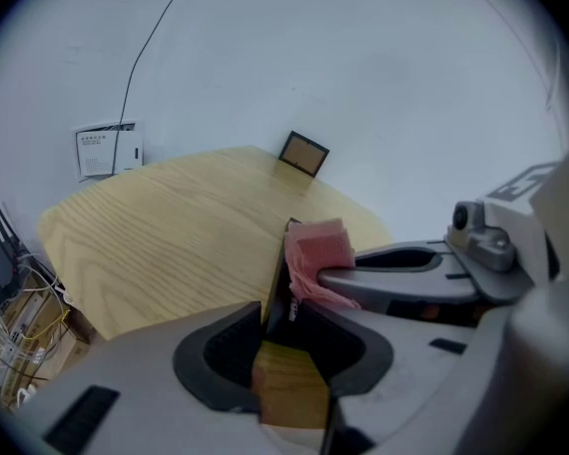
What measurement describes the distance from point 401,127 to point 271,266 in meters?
0.614

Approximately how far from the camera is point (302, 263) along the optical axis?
114 millimetres

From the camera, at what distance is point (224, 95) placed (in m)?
0.424

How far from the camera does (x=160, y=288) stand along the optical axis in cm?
8.4

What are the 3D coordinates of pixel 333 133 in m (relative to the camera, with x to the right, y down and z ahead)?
(0.170, -0.321, 0.451)

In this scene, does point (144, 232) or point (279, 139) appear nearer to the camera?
point (144, 232)

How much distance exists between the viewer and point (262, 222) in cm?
19.6

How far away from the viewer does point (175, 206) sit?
0.146m

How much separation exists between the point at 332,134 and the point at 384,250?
0.488 m

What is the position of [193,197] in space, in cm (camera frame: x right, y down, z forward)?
(-11.6, -3.9, 17.1)

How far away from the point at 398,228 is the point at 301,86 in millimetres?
675

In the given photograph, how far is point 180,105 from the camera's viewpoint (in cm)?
44.7

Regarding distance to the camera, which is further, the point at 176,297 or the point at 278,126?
the point at 278,126

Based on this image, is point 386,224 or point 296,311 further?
point 386,224

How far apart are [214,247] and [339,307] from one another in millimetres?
118

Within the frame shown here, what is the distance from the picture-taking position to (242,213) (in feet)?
0.631

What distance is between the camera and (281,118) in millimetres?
453

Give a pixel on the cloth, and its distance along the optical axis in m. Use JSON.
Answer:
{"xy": [317, 252], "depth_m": 0.111}
